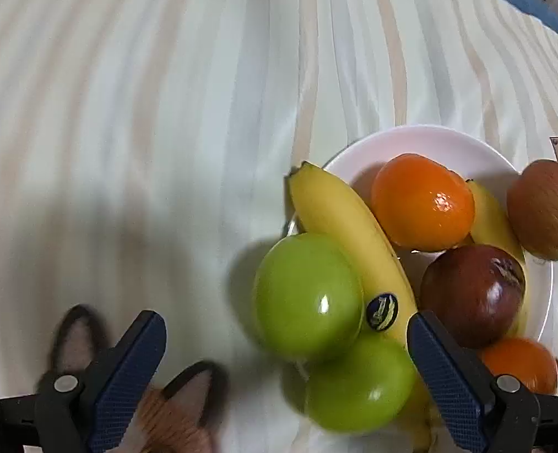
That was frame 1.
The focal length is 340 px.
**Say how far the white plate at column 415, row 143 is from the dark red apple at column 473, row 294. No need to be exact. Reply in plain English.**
Roughly 10 cm in a straight line.

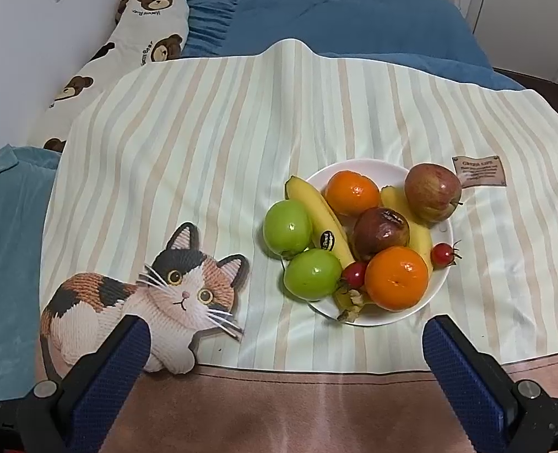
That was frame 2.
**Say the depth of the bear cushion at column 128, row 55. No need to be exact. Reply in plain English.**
About 95 cm.

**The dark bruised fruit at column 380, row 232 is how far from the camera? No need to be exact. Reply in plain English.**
About 32 cm from the camera.

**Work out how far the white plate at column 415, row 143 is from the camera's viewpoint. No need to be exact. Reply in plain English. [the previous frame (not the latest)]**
Somewhere near 20 cm.

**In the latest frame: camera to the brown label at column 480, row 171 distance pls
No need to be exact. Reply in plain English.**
37 cm from the camera.

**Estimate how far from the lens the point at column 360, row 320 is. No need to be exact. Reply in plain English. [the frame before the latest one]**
Close to 15 cm.

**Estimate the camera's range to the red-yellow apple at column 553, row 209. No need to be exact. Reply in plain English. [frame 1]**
15 cm.

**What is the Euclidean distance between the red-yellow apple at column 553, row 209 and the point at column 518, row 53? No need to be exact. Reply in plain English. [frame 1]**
Around 19 cm, point to point.

